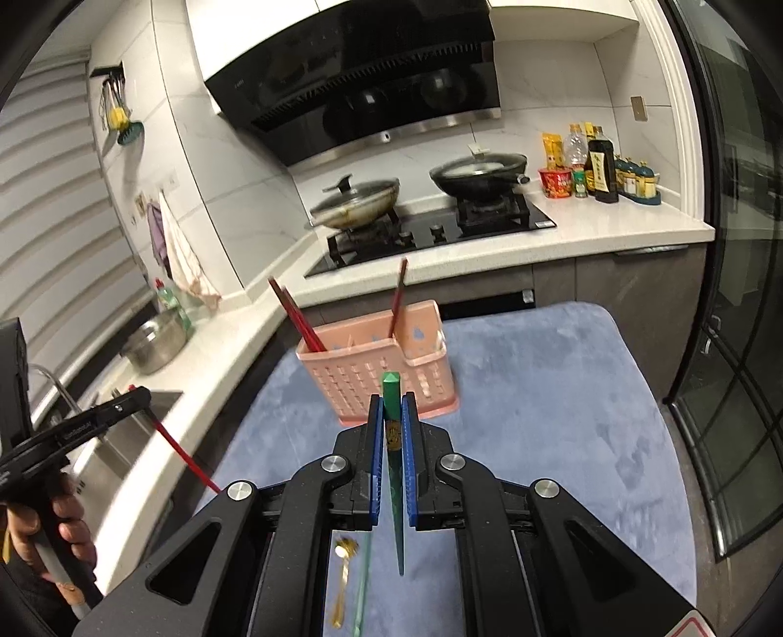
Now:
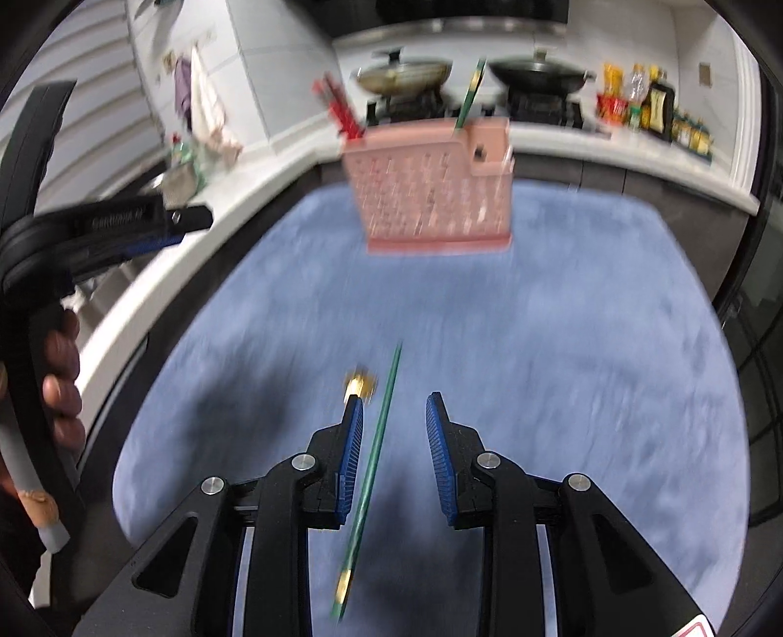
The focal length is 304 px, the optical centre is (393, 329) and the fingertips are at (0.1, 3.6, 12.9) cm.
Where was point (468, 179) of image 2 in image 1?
[407, 371]
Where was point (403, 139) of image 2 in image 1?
[349, 337]
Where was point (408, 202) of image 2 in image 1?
[363, 393]
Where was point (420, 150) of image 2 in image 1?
[362, 358]
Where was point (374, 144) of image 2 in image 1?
[326, 343]
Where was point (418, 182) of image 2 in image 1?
[366, 380]
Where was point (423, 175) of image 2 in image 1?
[369, 375]
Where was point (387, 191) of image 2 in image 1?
[344, 388]
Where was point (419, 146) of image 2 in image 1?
[361, 354]
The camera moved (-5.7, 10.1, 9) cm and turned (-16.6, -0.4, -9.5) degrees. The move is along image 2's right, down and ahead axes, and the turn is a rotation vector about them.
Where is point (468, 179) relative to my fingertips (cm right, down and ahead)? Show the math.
In image 1: (407, 371)
Lens distortion: too large to triangulate
Depth by eye ≈ 28.6 cm
Right of the camera ≈ 7.9 cm
Down from the camera ≈ -15.8 cm
Offset = (right, down, depth) - fingertips = (7.9, -15.8, 28.6) - (0.1, 3.6, 12.9) = (7.8, -19.4, 15.7) cm
Would the fingertips close on that exact spot? no
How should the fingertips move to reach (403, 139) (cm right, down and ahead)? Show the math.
In image 1: (349, 337)
Lens distortion: too large to triangulate
Depth by eye ≈ 26.0 cm
Right of the camera ≈ 0.9 cm
Down from the camera ≈ -18.8 cm
Offset = (right, down, depth) - fingertips = (0.9, -18.8, 26.0) - (0.1, 3.6, 12.9) = (0.8, -22.4, 13.1) cm
Would the fingertips close on that exact spot? no
